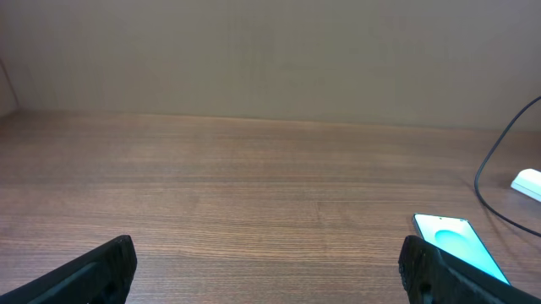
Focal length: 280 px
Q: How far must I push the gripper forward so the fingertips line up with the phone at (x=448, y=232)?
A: Approximately 18.8 cm.
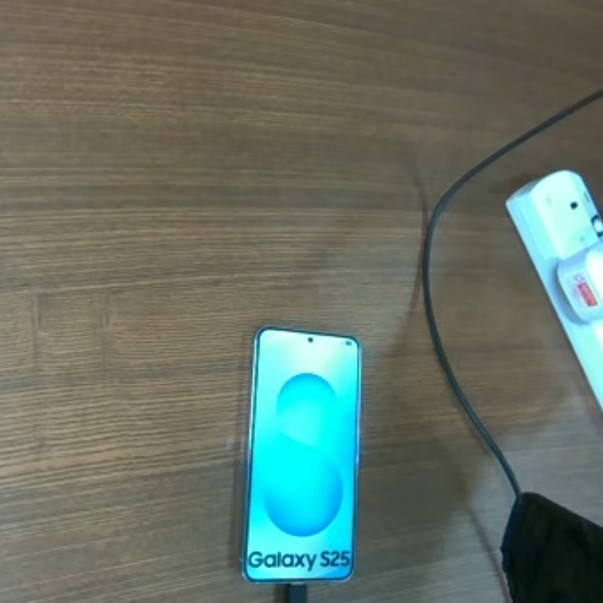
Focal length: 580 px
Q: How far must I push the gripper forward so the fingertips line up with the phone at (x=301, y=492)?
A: Approximately 18.7 cm.
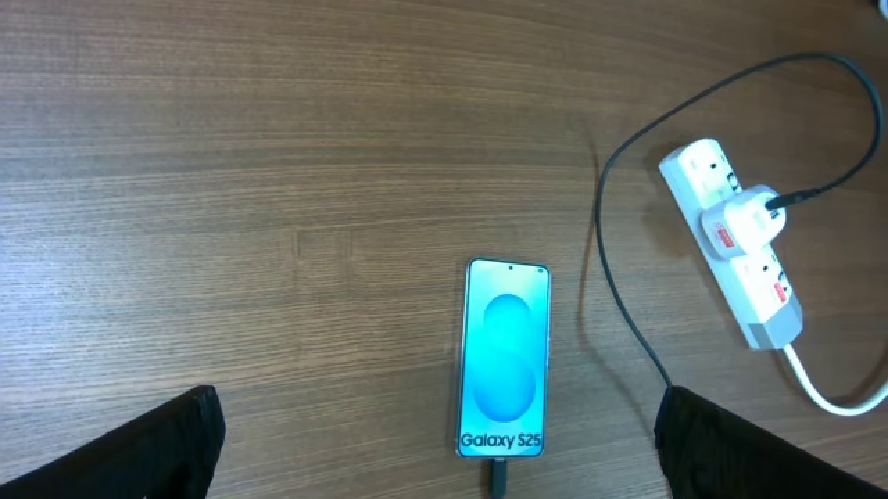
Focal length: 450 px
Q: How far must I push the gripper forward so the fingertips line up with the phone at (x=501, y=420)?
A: Approximately 17.3 cm.
